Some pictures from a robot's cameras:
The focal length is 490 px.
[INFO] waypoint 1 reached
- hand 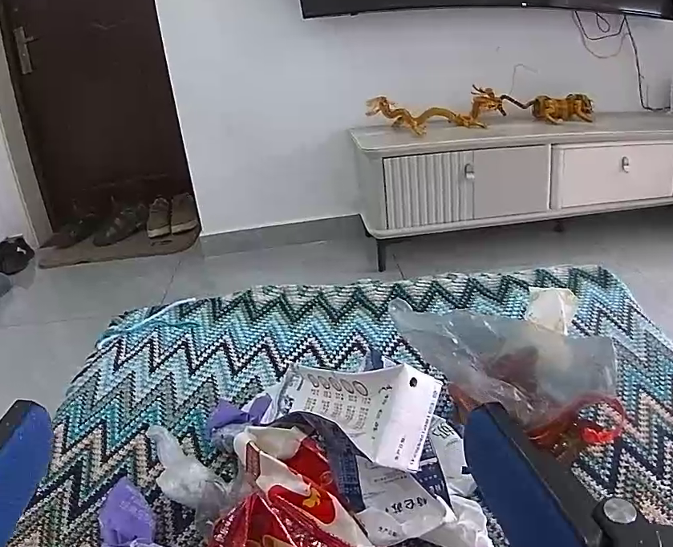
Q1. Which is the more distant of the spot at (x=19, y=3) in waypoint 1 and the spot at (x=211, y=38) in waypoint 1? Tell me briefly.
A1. The spot at (x=19, y=3) in waypoint 1 is further.

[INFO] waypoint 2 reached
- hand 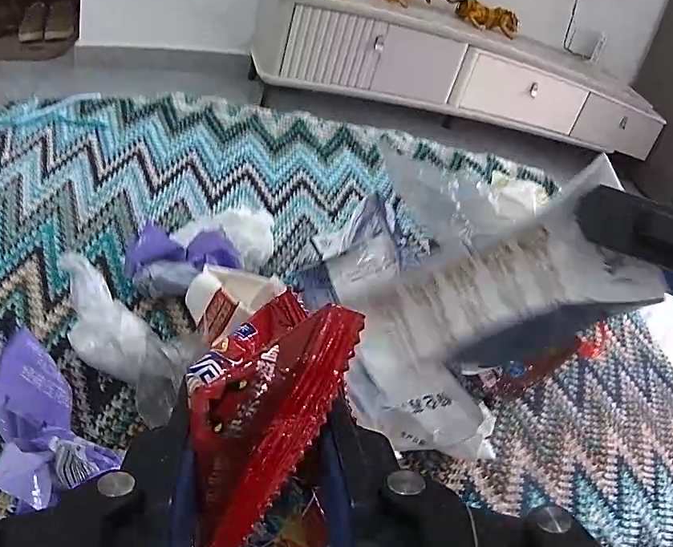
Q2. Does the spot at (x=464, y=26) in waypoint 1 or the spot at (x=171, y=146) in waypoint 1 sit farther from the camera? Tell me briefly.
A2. I think the spot at (x=171, y=146) in waypoint 1.

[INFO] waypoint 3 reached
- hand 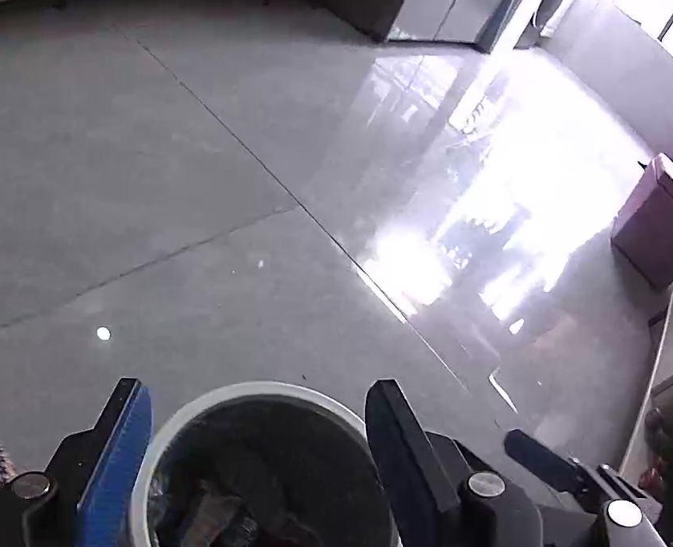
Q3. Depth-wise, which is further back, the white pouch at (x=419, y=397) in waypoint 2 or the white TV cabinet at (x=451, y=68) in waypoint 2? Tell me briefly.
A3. I'd go with the white TV cabinet.

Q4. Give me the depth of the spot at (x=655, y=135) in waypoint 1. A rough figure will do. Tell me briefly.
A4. The spot at (x=655, y=135) in waypoint 1 sits about 149 cm away.

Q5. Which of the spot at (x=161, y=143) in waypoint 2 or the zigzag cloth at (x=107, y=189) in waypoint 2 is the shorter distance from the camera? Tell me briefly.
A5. The zigzag cloth at (x=107, y=189) in waypoint 2.

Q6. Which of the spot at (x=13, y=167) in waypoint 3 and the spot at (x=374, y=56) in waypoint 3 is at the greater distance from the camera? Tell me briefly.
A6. The farther one is the spot at (x=374, y=56) in waypoint 3.

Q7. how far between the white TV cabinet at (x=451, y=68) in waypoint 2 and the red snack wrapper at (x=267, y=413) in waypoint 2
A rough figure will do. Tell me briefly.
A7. Just about 159 cm.

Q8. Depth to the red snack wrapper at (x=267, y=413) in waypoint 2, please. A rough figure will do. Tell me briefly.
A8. Estimated at 10 cm.

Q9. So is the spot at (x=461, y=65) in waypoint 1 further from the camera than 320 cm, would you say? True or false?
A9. False.

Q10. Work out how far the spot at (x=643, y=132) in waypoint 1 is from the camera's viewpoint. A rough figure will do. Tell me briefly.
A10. Roughly 149 cm from the viewpoint.

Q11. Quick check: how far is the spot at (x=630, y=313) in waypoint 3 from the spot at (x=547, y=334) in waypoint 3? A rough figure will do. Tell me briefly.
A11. That's roughly 52 cm.

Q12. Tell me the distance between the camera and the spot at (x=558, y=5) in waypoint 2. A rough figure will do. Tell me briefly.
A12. Roughly 166 cm.

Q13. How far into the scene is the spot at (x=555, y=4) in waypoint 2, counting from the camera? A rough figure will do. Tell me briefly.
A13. Estimated at 165 cm.

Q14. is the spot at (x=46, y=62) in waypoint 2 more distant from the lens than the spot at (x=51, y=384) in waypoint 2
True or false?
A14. True.

